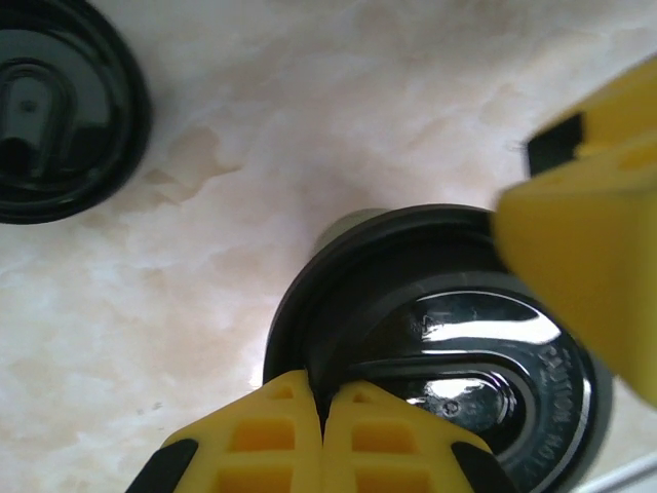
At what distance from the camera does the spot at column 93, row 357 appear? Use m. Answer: Roughly 0.205 meters.
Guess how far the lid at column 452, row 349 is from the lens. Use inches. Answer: It's roughly 3.7 inches from the lens.
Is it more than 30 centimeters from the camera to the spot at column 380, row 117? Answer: No.
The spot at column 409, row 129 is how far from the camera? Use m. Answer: Close to 0.193 meters.
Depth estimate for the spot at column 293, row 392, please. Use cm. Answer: The camera is 8.2 centimeters from the spot at column 293, row 392.
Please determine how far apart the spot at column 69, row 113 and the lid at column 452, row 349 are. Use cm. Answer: approx 17.0 centimeters
